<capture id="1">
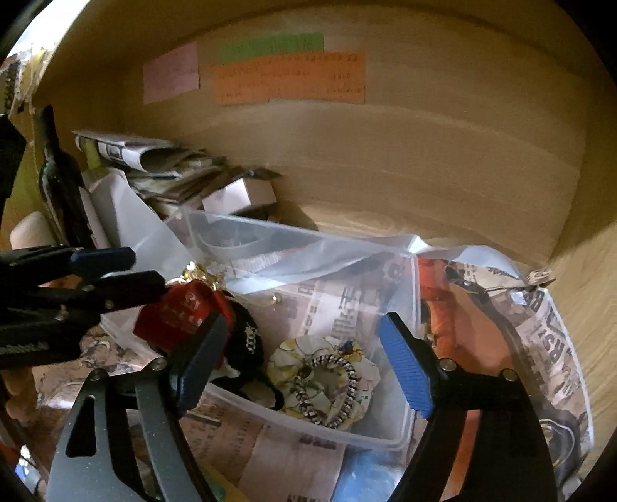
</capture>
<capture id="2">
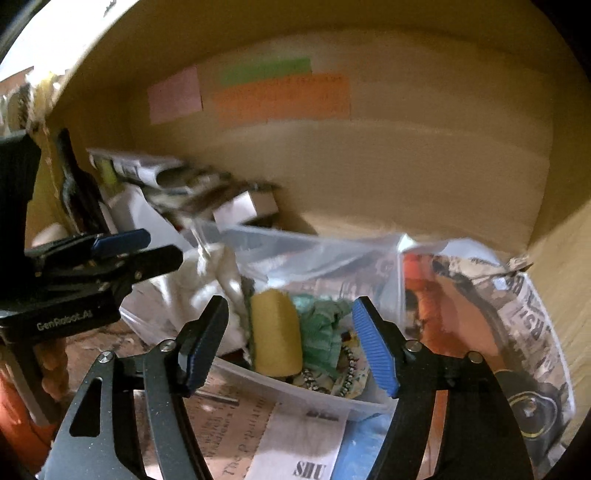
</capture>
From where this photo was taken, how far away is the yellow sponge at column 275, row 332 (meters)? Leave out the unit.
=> 0.151
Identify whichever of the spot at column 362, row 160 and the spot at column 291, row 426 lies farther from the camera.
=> spot at column 362, row 160
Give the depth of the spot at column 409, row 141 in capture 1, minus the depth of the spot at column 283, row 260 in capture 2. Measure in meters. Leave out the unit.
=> -0.070
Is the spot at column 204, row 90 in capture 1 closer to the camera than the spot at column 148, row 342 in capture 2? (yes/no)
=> no
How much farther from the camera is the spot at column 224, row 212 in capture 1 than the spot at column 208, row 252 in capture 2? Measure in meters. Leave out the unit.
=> 0.089
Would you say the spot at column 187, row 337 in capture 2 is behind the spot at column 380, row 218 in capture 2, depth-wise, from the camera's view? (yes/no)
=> no
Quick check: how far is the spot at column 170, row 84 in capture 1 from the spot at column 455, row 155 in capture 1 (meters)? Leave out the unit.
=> 0.431
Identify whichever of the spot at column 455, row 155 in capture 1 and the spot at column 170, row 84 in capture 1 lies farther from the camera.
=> spot at column 170, row 84 in capture 1
